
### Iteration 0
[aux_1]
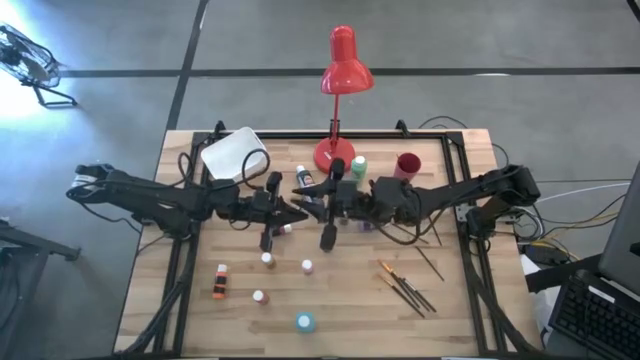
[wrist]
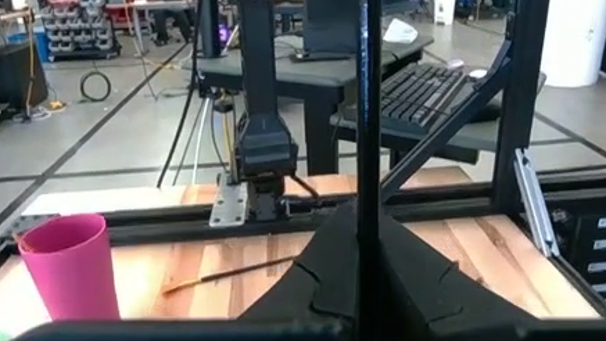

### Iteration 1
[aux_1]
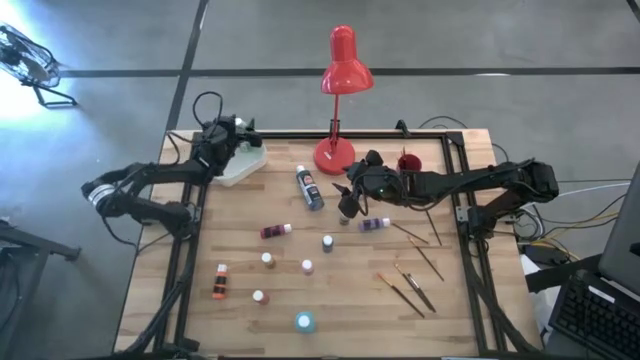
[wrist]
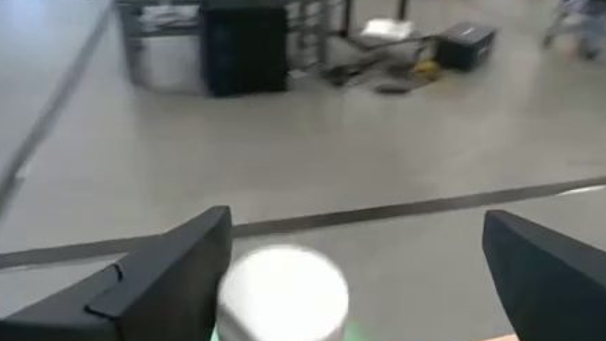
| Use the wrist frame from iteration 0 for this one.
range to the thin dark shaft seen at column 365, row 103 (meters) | 0.089 |
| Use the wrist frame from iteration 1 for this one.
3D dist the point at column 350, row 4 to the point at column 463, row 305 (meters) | 2.240 |
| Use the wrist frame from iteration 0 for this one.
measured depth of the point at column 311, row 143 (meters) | 0.968 |
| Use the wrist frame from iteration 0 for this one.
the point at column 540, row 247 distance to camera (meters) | 0.589 |
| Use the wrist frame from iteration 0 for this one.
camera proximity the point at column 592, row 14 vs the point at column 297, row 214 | point at column 297, row 214 |
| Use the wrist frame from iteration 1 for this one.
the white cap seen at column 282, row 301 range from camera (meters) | 0.092 |
